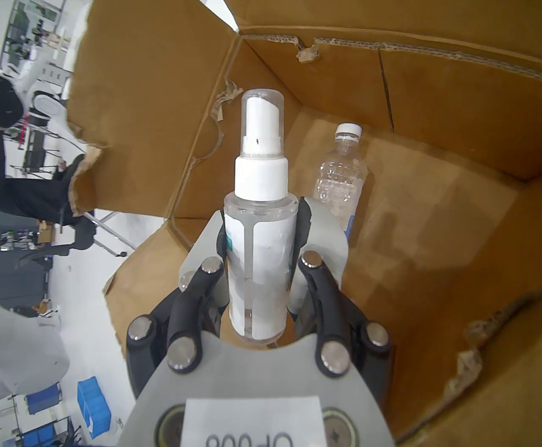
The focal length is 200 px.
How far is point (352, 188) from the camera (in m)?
0.244
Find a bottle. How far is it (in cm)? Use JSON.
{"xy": [260, 211], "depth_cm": 9.4}
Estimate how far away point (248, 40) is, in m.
0.203
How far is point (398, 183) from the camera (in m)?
0.242
